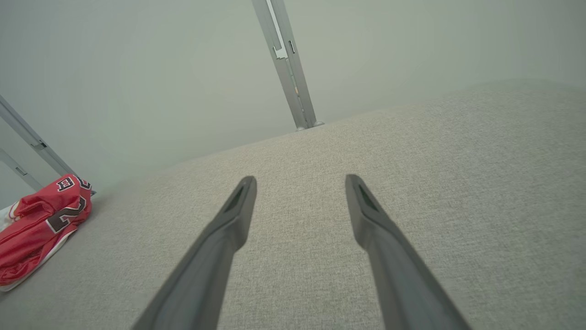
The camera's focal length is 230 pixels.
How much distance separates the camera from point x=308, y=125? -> around 79.4 cm
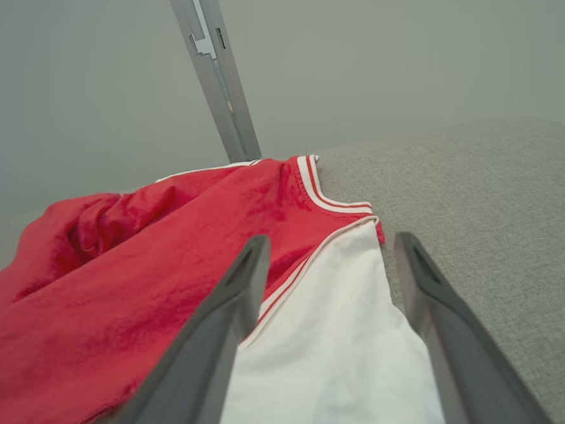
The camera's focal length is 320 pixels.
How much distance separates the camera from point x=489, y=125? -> around 38.1 cm
